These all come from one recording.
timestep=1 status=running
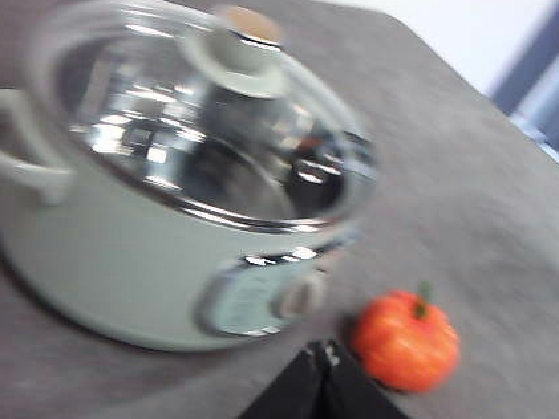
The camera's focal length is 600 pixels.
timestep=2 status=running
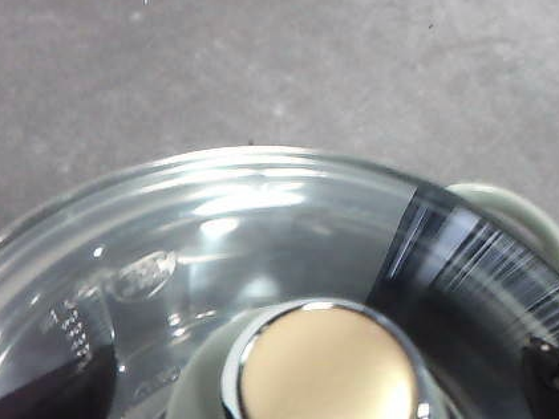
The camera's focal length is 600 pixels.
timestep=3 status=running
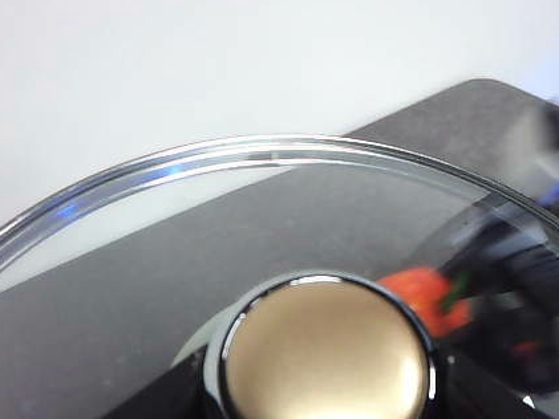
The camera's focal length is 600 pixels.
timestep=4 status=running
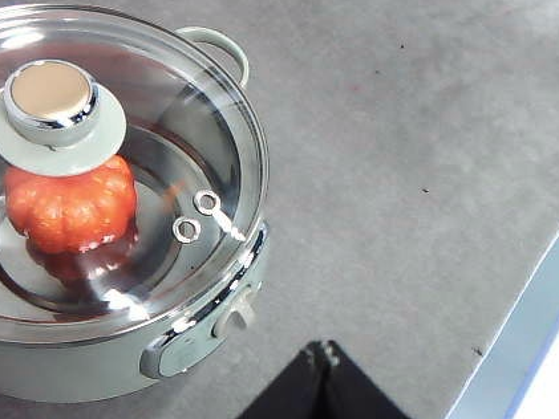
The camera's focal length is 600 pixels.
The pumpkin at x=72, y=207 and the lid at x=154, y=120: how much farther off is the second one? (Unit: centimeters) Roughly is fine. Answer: 8
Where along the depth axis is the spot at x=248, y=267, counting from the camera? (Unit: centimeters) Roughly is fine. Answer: 38
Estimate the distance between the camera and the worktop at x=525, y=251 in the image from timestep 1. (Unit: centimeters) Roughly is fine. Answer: 73
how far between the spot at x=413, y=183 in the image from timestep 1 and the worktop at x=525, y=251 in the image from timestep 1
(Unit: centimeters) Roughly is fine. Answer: 16
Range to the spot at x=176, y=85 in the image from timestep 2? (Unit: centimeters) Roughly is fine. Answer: 47
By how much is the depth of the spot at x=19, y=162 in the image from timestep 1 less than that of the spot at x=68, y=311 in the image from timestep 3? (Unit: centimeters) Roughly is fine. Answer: 36
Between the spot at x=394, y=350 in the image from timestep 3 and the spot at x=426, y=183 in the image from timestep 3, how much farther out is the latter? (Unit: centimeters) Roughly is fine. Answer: 13
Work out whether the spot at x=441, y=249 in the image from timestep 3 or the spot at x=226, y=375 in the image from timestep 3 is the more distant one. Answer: spot at x=441, y=249 in the image from timestep 3
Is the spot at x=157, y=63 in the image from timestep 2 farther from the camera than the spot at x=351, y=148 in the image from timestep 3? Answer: yes
